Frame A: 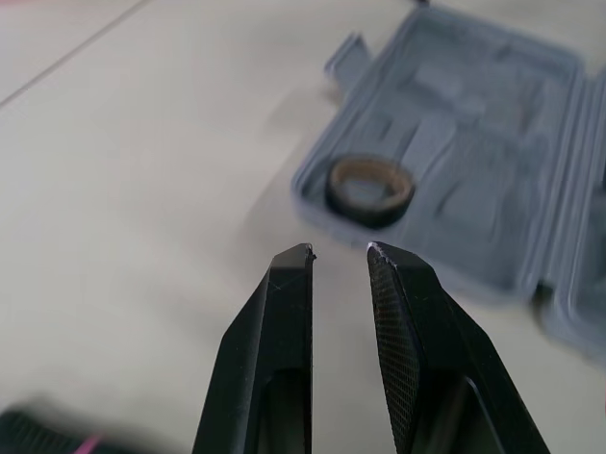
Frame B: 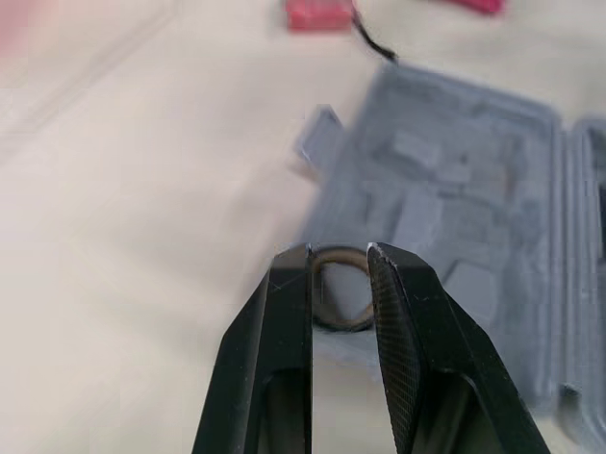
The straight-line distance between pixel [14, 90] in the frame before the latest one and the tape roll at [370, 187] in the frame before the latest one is 9 in.
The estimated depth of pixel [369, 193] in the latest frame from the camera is 8 in.
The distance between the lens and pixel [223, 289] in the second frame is 7 in.
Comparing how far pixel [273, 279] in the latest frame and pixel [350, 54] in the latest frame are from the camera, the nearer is pixel [273, 279] in the latest frame.
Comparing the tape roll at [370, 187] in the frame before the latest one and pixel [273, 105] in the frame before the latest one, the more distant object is pixel [273, 105] in the frame before the latest one.
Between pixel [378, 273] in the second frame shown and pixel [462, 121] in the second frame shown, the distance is 8 in.
